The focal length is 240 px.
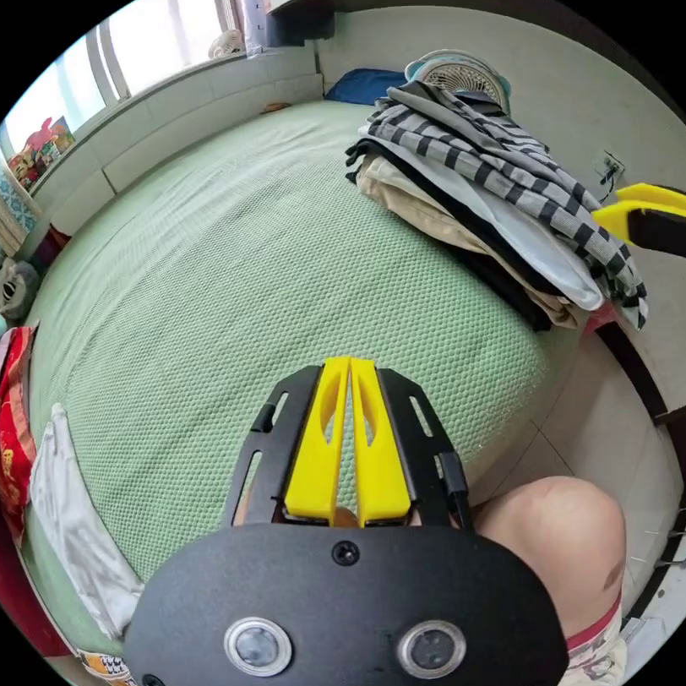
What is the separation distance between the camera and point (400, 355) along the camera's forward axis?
0.239 meters

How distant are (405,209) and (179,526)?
47.4 cm

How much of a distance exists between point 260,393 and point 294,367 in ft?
0.149

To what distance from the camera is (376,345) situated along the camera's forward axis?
0.246m

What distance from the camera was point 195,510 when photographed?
186 mm

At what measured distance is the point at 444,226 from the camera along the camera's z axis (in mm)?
257

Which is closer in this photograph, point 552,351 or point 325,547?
point 325,547

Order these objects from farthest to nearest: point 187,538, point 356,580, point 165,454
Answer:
point 165,454
point 187,538
point 356,580

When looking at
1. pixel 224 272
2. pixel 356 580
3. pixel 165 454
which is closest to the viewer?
pixel 356 580

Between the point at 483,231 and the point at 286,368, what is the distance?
0.261 metres

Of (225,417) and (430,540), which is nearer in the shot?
(430,540)

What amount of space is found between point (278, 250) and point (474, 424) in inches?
12.75

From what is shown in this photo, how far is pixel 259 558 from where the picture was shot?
38 mm

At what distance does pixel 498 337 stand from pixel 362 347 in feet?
0.508

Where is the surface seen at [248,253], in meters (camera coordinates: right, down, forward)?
(-0.138, -0.134, 0.327)

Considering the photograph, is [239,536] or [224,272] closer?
[239,536]

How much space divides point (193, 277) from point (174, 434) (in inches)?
9.11

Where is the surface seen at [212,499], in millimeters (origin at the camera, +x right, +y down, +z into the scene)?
(-139, 159, 191)

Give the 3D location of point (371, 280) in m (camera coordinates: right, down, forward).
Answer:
(0.033, -0.073, 0.274)

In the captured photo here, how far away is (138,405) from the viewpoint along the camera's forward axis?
0.245 m

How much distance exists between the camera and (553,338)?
242 millimetres

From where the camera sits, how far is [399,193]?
28.0 centimetres

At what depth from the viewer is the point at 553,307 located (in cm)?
20.4
